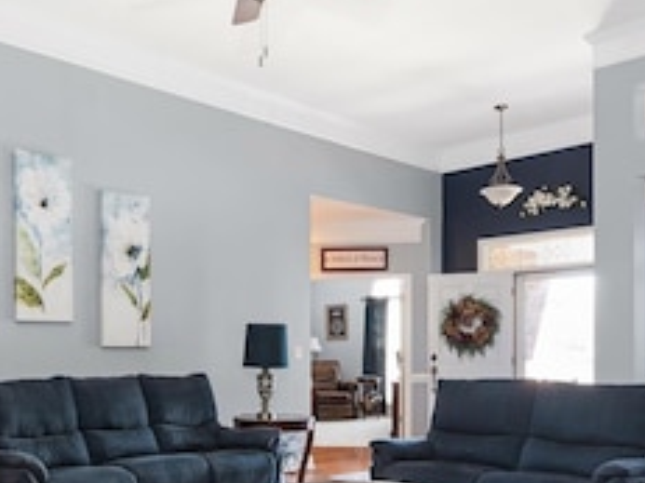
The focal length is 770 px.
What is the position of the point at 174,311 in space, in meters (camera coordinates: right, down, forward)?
(-1.18, 0.56, 5.93)

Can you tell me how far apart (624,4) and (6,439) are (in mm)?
4616

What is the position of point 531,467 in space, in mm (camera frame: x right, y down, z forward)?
(1180, 1332, 4559)

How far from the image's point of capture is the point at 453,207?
8.88 meters

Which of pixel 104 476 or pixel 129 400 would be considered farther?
pixel 129 400

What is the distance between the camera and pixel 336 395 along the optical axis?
12060 mm

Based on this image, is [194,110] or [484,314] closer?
[194,110]

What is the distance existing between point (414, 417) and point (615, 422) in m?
4.28

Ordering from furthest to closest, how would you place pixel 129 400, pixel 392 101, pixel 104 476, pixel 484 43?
pixel 392 101 → pixel 484 43 → pixel 129 400 → pixel 104 476

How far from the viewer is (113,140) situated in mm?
5593

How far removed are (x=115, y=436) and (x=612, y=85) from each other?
13.5ft

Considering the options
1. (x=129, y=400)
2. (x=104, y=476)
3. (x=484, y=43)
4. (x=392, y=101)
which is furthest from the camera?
(x=392, y=101)

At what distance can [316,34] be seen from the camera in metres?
5.64

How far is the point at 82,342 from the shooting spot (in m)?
5.22

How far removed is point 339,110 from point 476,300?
99.2 inches

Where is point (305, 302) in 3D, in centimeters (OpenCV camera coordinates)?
(-19, 59, 713)

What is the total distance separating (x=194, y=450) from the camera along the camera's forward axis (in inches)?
197

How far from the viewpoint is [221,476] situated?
4.74 meters

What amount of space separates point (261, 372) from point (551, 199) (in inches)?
135

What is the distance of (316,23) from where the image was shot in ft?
17.9

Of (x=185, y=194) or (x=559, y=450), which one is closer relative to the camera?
(x=559, y=450)

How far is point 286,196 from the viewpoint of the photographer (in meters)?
7.07

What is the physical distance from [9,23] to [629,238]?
436cm
